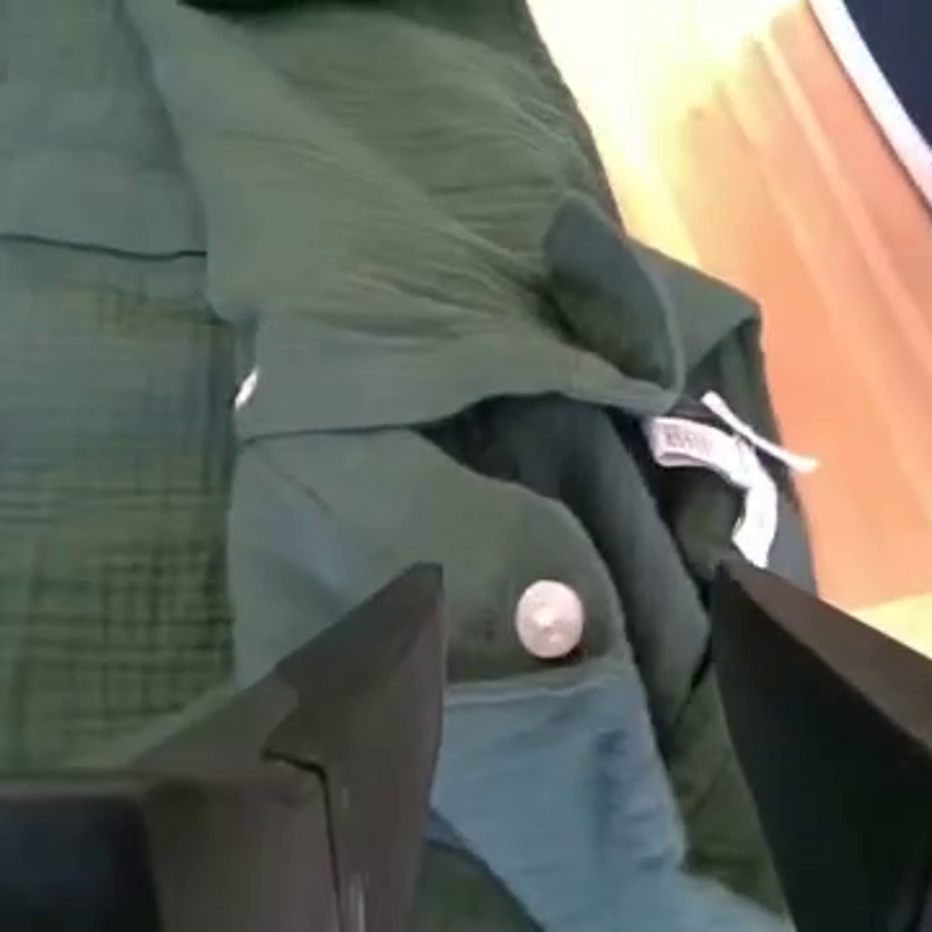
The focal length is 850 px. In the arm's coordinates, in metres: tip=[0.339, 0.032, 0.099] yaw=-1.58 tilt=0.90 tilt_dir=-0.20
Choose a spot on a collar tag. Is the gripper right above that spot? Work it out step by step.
Collar tag: at (697, 446)
Spot straight below the gripper: (447, 760)
Offset right in the picture ≈ 0.050 m
Offset up in the picture ≈ 0.067 m
Picture right, in the arm's axes = (cos(yaw), sin(yaw)) = (cos(-1.58), sin(-1.58)) = (-0.009, -1.000)
Picture up, in the arm's axes = (-sin(yaw), cos(yaw)) = (1.000, -0.009)
Move = offset right × picture right + offset up × picture up = 0.050 × (-0.009, -1.000) + 0.067 × (1.000, -0.009) = (0.067, -0.051) m
Target = tip + move = (0.339, 0.032) + (0.067, -0.051) = (0.406, -0.019) m
Distance to move = √(0.067² + (-0.051)²) = 0.084 m
Lined up (within 0.02 m)? 0.084 ≥ 0.02, so no
